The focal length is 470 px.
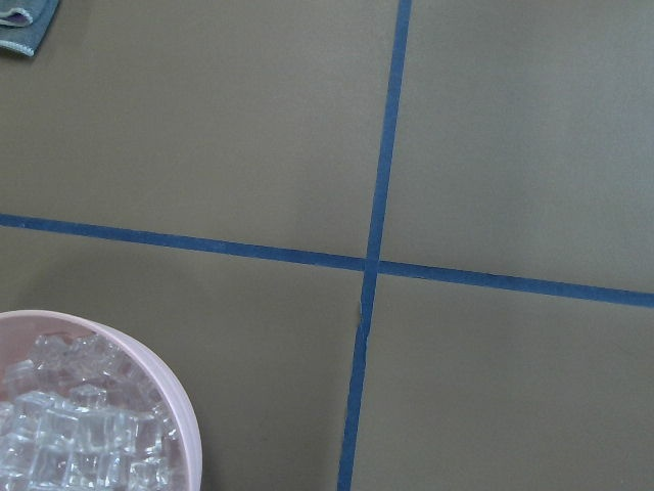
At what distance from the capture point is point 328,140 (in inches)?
14.84

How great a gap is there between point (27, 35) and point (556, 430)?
527mm

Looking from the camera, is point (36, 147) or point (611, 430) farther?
point (36, 147)

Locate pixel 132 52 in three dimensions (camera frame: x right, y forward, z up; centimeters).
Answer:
(-16.7, 40.2, 16.3)

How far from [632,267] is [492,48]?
197 millimetres

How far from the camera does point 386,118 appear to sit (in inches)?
14.76

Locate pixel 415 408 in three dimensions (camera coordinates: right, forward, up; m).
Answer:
(0.064, 0.346, -0.121)

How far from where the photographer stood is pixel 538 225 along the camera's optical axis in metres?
0.354

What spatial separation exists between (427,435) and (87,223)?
315mm

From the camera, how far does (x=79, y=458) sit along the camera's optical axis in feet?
1.005

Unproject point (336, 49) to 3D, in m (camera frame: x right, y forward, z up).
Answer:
(0.007, 0.386, 0.158)

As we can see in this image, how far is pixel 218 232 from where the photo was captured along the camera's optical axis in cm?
37.7

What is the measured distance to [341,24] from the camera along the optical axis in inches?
15.27

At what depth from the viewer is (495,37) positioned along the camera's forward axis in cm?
37.4

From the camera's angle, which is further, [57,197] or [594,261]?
[57,197]

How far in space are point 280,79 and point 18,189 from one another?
23.9 cm

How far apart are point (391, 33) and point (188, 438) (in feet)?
1.087

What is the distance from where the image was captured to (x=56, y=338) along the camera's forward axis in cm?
31.8

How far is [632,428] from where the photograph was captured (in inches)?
13.04

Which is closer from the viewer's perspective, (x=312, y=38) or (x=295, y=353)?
(x=295, y=353)

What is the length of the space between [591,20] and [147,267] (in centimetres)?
40.1
